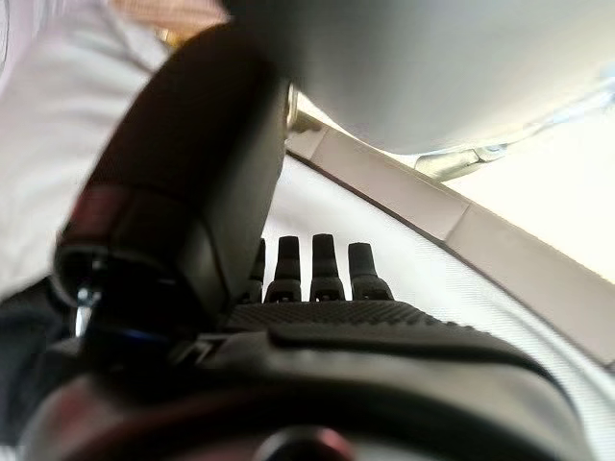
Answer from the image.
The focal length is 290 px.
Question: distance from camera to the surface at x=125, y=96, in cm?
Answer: 43.0 centimetres

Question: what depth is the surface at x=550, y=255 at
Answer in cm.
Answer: 36.0 centimetres

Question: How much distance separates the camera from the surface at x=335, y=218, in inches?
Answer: 14.7 inches

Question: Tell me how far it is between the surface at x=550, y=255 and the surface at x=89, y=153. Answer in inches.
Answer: 23.8 inches

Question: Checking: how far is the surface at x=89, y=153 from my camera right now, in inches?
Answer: 15.3 inches

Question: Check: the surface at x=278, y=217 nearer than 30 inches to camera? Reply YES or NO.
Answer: YES

